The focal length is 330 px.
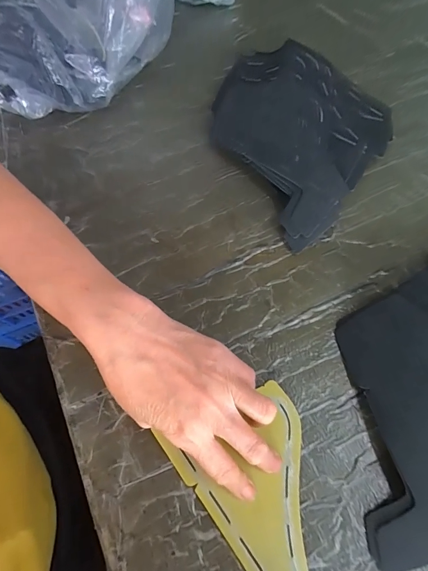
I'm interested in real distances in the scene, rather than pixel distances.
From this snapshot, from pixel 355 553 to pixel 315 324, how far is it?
16.8 cm

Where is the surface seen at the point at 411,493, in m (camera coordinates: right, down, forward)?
(0.141, 0.148, 0.231)

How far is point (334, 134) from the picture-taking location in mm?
358

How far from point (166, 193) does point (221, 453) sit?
0.264 meters

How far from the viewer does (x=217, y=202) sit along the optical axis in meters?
0.361

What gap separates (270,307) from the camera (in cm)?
30.7

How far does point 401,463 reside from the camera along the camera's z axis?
0.241 metres

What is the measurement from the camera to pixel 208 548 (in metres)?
0.230

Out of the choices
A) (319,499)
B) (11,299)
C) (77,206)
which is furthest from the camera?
(11,299)

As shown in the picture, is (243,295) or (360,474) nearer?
(360,474)

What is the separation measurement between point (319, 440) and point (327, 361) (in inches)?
2.53

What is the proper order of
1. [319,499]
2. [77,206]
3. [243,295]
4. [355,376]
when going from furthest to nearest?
[77,206] > [243,295] > [355,376] > [319,499]

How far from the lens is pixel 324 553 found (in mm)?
229

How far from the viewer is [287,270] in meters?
0.324

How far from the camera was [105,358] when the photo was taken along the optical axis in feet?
0.675

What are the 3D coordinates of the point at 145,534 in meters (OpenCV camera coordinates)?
(-0.049, 0.177, 0.232)

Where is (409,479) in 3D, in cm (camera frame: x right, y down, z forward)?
(14.1, 14.0, 23.5)

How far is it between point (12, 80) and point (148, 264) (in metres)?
0.289

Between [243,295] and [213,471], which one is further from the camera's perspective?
[243,295]

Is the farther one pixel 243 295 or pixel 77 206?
pixel 77 206

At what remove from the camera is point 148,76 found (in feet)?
1.428

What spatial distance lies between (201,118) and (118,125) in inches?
4.06

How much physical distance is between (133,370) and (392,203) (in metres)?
0.323
